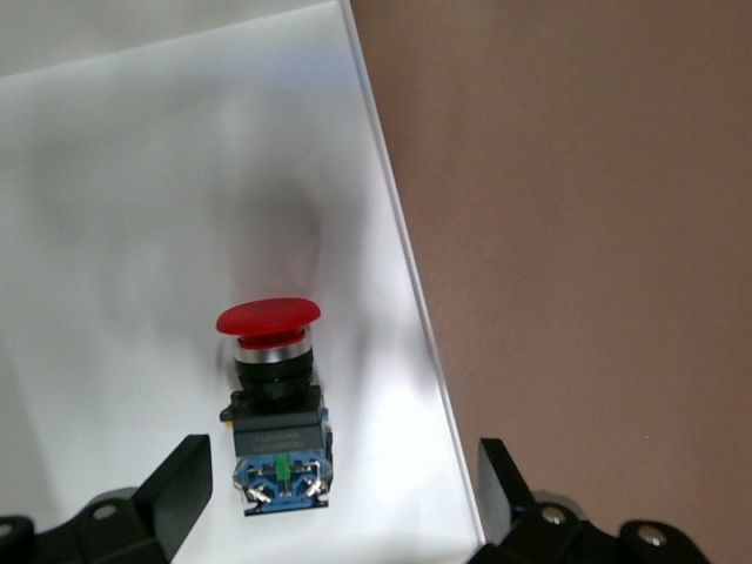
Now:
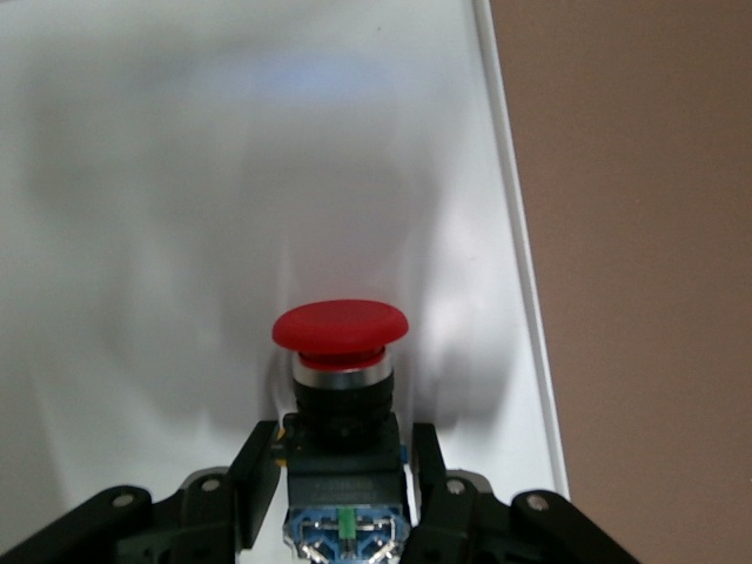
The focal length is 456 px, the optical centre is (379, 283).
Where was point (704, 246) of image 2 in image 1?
[548, 241]
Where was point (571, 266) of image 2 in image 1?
[450, 262]
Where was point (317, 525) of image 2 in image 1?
[260, 472]
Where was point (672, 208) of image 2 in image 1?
[522, 214]
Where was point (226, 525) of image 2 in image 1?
on the gripper
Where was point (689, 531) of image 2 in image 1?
[560, 463]
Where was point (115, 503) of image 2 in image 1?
on the gripper
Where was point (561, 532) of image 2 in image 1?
on the gripper
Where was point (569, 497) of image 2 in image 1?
[464, 443]
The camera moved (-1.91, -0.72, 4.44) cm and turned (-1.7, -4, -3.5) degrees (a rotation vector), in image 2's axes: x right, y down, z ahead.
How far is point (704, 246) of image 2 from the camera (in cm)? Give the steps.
In image 1: (548, 241)
Lens distortion: small
With the camera's turn undone = (548, 241) rotated by (1.7, 4, 3.5) degrees = (589, 238)
Shift in x = 589 − 704 = -115 px
Pixels from centre = 589 − 379 = 210 px
Depth = (focal length × move right − pixels from centre × move ahead) ÷ shift = (456 × (-1.91) − 210 × 4.44) ÷ (-115) = (-870.96 − 932.4) ÷ (-115) = -1803.36 ÷ (-115) = 15.7 cm
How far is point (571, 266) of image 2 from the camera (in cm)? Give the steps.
In image 1: (450, 262)
Lens distortion: small
With the camera's turn undone = (450, 262) rotated by (1.7, 4, 3.5) degrees = (485, 253)
Shift in x = 485 − 571 = -86 px
Pixels from centre = 485 − 379 = 106 px
Depth = (focal length × move right − pixels from centre × move ahead) ÷ shift = (456 × (-1.91) − 106 × 4.44) ÷ (-86) = (-870.96 − 470.64) ÷ (-86) = -1341.6 ÷ (-86) = 15.6 cm
